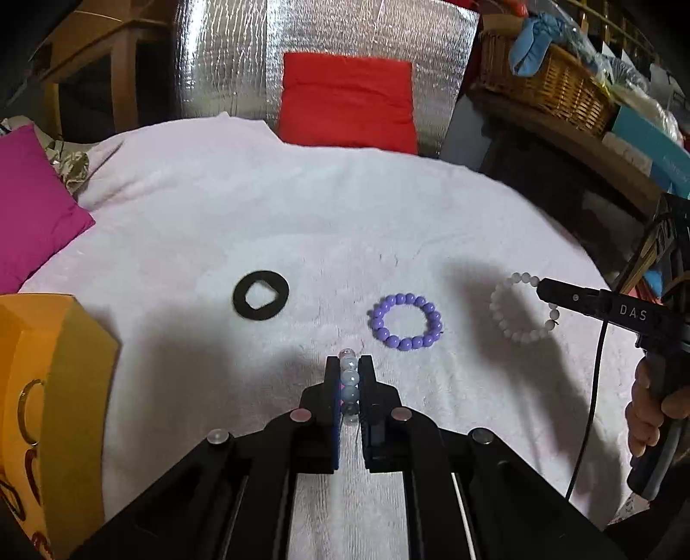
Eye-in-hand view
Operator: Depth of the red cushion at (347, 101) from the viewer in inches? Format: JSON
Robot: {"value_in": 23.2}
Operator: How big is the depth gap between the pale pink cloth at (302, 224) and the spot at (504, 412) in inches? Format: JSON
Robot: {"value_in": 4.8}
Operator: Could you estimate how far the spot at (437, 218) is from the camera in inches? Format: JSON
Robot: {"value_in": 13.2}
Operator: distance from camera to the spot at (453, 210) in inches? Format: JSON
Robot: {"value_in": 14.3}
Operator: Any idea how far the pale pink cloth at (302, 224) is from the red cushion at (347, 101) in inches? Format: JSON
Robot: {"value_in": 21.8}
Operator: Determine whether the spot at (332, 374) is positioned at a distance of less than 2 inches from the camera. Format: JSON
Robot: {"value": false}
Operator: what is distance of the spot at (174, 185) to the camera
[inches] Format: JSON
Robot: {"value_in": 14.0}
